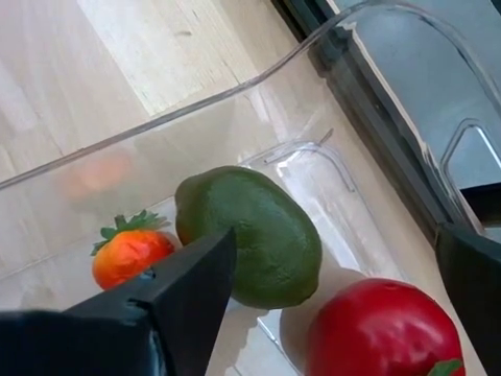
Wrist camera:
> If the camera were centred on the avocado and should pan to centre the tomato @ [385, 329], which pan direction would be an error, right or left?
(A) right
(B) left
B
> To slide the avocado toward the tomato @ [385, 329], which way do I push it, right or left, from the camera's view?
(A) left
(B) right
B
